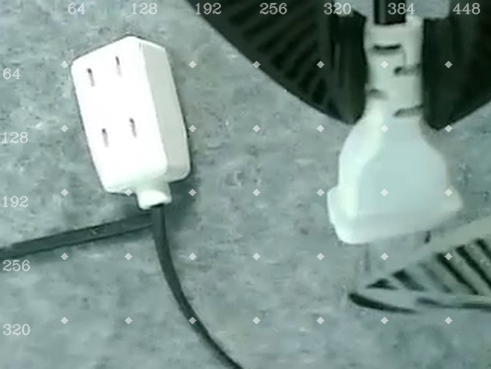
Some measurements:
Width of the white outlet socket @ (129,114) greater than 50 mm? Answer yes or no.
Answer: No.
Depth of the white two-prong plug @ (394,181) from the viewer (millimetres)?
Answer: 138 mm.
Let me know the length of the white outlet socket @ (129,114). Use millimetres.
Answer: 56 mm.
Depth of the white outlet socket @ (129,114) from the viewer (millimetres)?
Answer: 228 mm.
